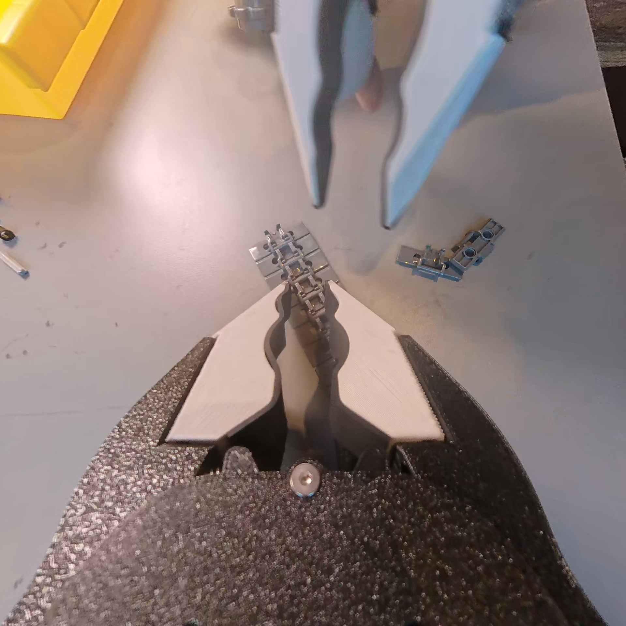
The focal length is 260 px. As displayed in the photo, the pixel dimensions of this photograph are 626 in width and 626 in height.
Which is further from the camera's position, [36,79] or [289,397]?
[36,79]

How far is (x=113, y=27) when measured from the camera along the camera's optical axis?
0.228 meters

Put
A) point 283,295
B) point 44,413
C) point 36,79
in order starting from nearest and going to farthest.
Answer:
point 283,295
point 44,413
point 36,79

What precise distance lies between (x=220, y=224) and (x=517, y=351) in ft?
0.627

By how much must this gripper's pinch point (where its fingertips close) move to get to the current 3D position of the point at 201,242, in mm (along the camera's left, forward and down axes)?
(72, 17, -31)

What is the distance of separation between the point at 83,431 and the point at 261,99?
0.247m

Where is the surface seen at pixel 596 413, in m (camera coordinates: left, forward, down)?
(-0.142, 0.132, 0.050)

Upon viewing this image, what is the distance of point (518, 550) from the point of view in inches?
1.81

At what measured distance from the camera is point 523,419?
0.436 feet

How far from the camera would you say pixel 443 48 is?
0.078 metres

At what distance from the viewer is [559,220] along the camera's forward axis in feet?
0.524

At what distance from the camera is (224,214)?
17.4cm

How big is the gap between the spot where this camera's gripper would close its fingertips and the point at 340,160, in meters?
0.097

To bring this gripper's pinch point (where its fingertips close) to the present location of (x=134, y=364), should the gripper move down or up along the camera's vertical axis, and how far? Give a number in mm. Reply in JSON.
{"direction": "down", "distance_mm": 44}

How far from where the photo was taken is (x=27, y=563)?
0.128m

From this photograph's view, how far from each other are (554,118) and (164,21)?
0.319 meters

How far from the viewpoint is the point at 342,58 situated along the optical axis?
105 mm

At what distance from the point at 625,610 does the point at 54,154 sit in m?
0.414

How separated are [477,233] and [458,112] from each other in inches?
3.33

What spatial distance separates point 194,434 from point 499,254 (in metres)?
0.180

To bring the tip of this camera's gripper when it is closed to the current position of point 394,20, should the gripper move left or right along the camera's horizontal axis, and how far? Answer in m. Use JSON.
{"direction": "right", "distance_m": 0.065}

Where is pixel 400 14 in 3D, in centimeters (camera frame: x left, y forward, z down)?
(-7.1, 21.3, -24.2)

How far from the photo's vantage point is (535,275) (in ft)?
0.499

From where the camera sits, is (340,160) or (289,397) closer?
(289,397)

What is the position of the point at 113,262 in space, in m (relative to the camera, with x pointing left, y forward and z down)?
(0.128, 0.169, -0.032)

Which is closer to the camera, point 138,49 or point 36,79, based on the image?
point 36,79

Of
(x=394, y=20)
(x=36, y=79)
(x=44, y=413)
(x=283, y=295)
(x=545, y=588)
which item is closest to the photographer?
(x=545, y=588)
